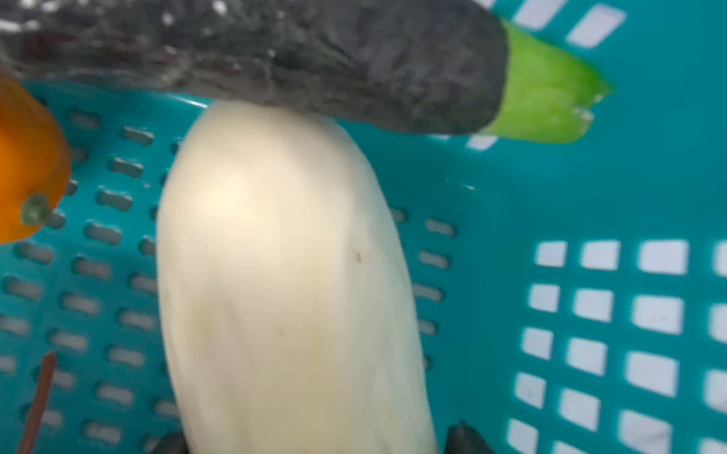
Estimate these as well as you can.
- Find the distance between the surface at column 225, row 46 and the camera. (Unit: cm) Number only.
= 6.3
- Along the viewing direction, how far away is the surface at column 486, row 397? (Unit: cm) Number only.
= 12.8
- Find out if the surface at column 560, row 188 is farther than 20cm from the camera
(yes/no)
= no
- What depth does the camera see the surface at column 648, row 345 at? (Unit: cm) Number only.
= 9.7
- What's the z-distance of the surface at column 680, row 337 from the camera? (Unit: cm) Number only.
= 9.2
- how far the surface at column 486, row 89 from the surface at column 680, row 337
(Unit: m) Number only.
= 0.057
